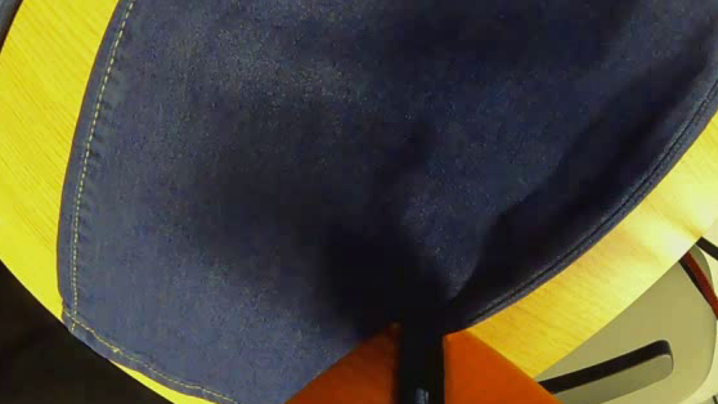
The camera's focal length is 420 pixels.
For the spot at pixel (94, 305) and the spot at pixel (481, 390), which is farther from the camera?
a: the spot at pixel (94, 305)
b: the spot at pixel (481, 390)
a
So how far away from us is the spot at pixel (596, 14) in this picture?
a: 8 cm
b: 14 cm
a
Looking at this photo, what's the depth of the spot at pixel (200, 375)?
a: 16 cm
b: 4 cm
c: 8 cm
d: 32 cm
a
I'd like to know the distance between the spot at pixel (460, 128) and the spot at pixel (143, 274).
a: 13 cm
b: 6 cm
a
